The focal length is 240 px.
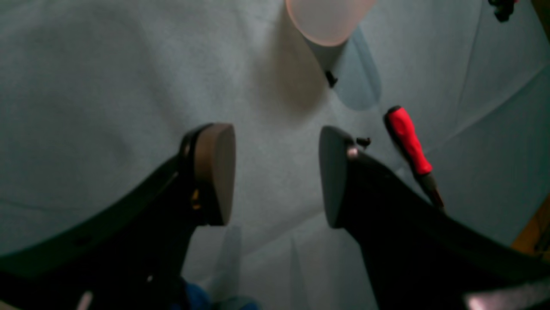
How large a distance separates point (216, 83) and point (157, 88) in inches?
1.86

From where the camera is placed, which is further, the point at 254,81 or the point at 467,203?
the point at 467,203

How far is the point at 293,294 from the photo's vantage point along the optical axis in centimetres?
20.4

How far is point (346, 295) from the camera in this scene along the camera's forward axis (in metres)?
0.222

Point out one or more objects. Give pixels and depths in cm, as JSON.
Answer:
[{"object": "red-handled screwdriver", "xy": [408, 140], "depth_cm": 25.9}]

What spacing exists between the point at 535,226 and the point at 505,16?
364mm

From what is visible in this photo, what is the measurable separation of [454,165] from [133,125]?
1.188 feet

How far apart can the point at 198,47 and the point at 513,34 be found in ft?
1.805

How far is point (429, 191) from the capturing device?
0.273m

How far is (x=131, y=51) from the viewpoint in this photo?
0.605 feet

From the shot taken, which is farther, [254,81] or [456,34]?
[456,34]

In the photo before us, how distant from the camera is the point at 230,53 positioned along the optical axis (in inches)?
8.42

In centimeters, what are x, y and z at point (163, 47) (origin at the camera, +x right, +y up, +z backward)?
(-9.3, 8.9, -19.4)

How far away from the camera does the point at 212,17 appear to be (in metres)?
0.213

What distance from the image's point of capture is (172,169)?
3.15 inches

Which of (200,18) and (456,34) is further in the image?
(456,34)

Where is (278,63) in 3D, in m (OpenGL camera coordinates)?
(0.002, 0.090, -0.231)

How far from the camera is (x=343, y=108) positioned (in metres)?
0.252
